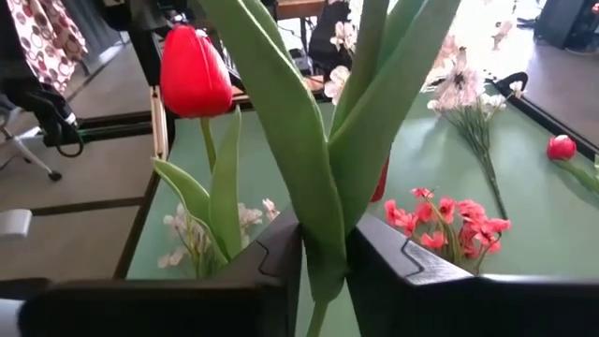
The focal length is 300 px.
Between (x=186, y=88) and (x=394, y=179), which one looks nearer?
(x=186, y=88)

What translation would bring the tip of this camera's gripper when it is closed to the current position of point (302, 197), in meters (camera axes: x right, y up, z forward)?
(-0.009, 0.010, -0.028)

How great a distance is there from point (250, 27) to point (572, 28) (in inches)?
150.54

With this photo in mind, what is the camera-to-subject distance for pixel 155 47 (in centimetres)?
54.9

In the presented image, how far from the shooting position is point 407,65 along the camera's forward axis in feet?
0.23

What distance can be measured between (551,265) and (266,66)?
0.46 m

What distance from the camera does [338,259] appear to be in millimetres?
90

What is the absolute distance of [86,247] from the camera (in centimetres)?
144.8

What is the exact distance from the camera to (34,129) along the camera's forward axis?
2.16 m

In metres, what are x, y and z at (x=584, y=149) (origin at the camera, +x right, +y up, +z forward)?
(0.476, 0.027, 0.499)

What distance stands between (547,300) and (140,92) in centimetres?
320.7

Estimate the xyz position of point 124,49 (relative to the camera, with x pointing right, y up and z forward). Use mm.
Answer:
(-2163, 1454, 3757)

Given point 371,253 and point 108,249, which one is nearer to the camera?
point 371,253

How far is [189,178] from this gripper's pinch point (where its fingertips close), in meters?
0.11

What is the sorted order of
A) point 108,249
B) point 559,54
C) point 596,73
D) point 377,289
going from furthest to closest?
point 559,54 > point 596,73 > point 108,249 > point 377,289

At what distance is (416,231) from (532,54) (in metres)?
3.32

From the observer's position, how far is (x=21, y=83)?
57.0cm

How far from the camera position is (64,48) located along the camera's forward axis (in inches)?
117.45

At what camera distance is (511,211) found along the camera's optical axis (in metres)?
0.43

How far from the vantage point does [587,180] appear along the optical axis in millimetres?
452

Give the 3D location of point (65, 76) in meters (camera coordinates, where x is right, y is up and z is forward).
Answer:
(-2.299, 0.884, 2.973)

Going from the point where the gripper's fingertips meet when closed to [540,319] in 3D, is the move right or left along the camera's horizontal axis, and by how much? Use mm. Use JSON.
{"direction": "right", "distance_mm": 18}

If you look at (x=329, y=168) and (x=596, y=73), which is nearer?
(x=329, y=168)

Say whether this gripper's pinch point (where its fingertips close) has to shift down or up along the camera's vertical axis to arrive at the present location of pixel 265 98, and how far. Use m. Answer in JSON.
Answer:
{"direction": "up", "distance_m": 0.034}

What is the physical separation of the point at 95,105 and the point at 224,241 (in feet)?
10.11

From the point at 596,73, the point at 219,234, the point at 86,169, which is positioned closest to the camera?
the point at 219,234

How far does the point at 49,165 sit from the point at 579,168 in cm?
256.9
